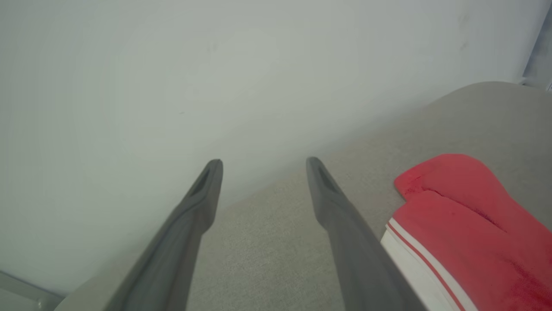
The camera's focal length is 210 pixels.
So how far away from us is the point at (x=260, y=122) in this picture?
50.8 cm
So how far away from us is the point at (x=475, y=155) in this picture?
35.0 cm
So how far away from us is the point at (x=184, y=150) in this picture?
47.3 cm
